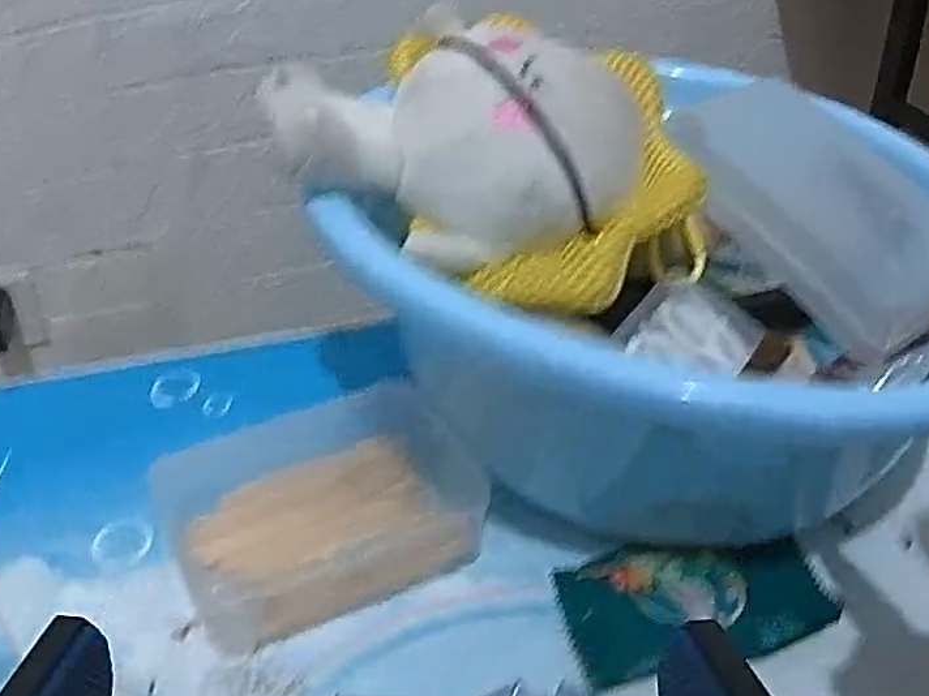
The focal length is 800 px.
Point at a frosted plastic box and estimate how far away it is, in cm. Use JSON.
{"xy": [243, 613], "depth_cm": 22.8}
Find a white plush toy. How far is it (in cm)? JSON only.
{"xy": [510, 137], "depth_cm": 20.9}
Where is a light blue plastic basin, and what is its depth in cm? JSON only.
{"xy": [634, 449], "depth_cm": 19.5}
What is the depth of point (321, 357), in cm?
32.8
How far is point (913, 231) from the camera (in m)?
0.215
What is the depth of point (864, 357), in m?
0.217
